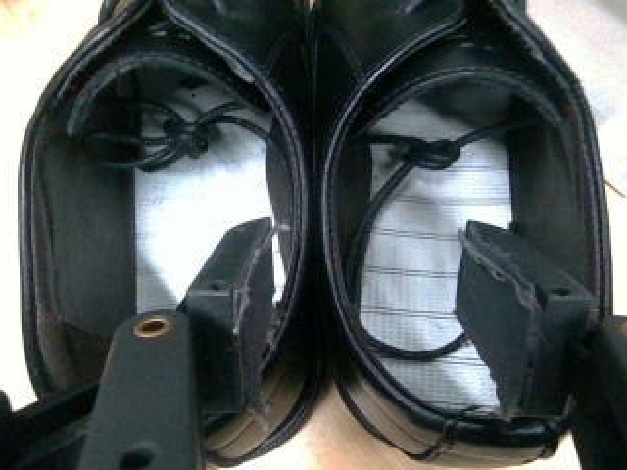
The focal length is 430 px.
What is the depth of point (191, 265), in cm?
18.6
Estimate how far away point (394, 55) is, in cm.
11.5
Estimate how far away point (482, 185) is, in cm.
18.8
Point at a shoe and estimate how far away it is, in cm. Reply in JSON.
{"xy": [441, 122], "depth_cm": 19.3}
